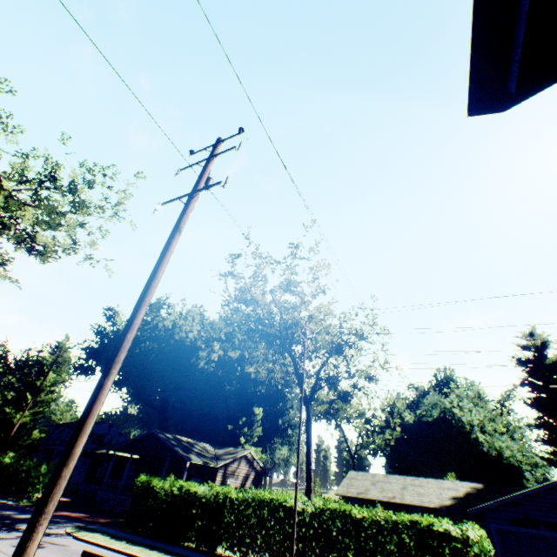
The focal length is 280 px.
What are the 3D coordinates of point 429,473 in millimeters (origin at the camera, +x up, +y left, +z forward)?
(-44483, -34378, 63406)

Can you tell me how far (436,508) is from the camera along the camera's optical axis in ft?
71.8

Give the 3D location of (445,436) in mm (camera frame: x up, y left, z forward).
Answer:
(-25382, -26780, 44750)

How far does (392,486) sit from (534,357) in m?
26.2

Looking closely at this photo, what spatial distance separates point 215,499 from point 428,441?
4756 cm

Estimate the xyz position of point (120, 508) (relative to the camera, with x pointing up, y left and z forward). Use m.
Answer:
(-20.68, 14.19, 25.02)

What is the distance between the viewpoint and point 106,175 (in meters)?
20.5

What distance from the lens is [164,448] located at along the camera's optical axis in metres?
27.6

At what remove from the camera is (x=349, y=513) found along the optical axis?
13328 millimetres

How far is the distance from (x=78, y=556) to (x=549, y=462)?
142ft

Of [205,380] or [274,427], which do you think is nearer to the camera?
[205,380]

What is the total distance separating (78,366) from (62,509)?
41.2m

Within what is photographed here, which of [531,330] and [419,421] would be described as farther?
[419,421]

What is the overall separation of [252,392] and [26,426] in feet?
114

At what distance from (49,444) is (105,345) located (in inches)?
756

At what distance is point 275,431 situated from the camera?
61.1 metres

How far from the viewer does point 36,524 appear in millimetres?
3395

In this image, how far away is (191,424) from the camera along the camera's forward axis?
56062mm

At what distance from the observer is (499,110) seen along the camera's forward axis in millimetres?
1022

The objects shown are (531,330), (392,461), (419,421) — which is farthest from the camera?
(392,461)

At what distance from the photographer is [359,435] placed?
45.1 metres

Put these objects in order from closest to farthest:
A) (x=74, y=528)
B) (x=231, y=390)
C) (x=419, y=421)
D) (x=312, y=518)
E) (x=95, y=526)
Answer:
(x=312, y=518) < (x=74, y=528) < (x=95, y=526) < (x=231, y=390) < (x=419, y=421)

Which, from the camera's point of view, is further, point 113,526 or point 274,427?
point 274,427
